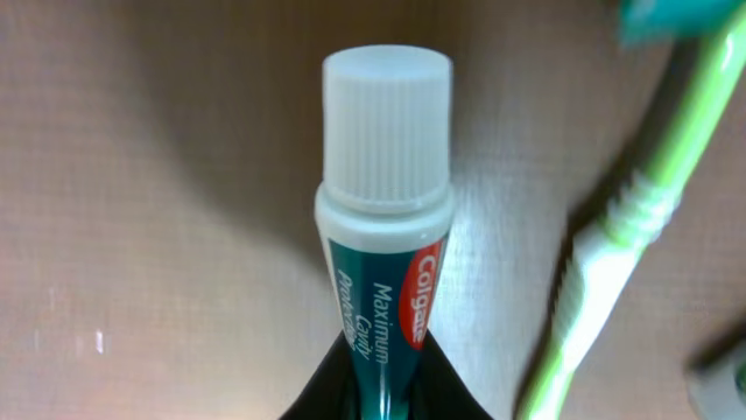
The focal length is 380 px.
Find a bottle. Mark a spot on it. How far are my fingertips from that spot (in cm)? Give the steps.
Where the fingertips would meet: pixel (371, 344), depth ≈ 9.5 cm
Bottle: pixel (385, 194), depth ≈ 5.6 cm
Forward = object depth − fingertip depth = 5.6 − 9.5 = -3.9 cm
Right of the fingertips ≈ 0.2 cm
Down from the fingertips ≈ -3.6 cm
Distance = √(forward² + right² + down²) = √((-3.9)² + 0.2² + (-3.6)²) = 5.3 cm
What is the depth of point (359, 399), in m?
0.07
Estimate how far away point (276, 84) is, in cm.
6.6
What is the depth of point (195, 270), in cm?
9.4
